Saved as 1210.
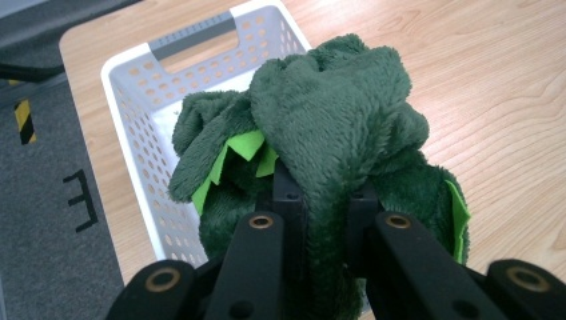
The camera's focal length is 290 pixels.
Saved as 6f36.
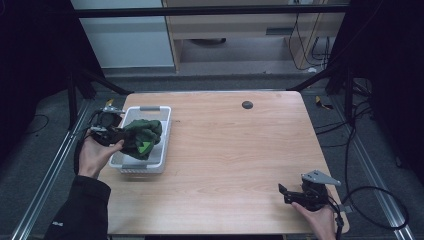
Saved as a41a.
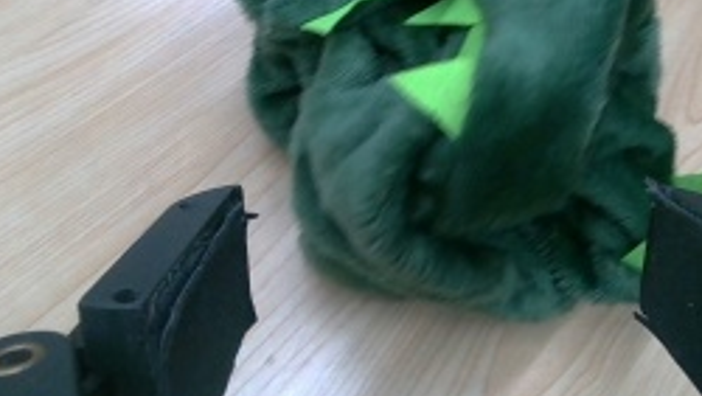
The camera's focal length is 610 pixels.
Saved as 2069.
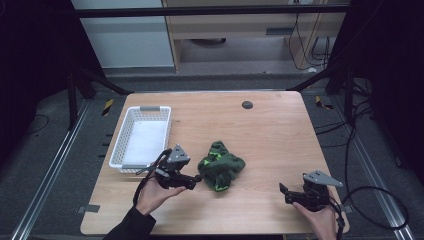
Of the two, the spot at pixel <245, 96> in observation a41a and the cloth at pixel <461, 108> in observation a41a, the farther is the spot at pixel <245, 96> in observation a41a.
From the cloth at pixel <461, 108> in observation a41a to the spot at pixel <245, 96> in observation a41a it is 5 inches.
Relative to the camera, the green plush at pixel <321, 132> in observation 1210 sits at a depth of 3 inches.
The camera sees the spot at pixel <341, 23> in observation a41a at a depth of 7 inches.
